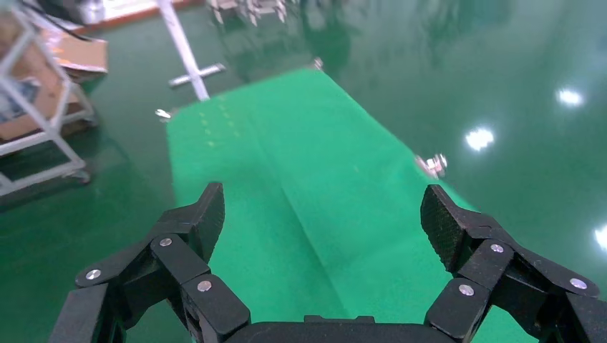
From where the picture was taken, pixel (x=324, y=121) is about 99.6cm away.
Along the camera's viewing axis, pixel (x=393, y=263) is 62.1cm out.
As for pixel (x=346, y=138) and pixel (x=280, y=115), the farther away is pixel (x=280, y=115).
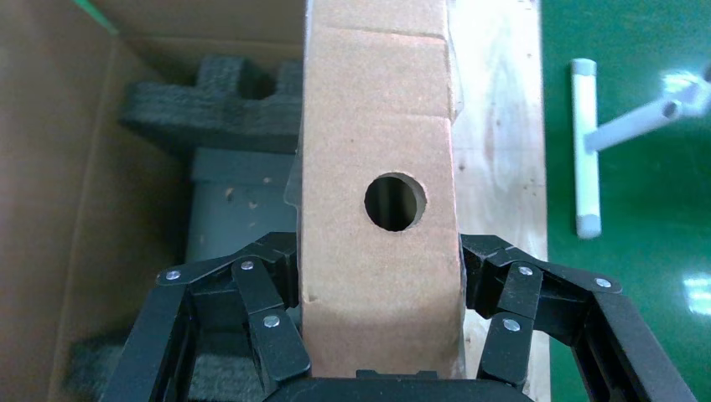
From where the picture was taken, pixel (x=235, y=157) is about 43.4cm away.
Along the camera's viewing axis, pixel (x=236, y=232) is 44.6cm out.
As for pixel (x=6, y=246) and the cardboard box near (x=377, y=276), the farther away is pixel (x=6, y=246).
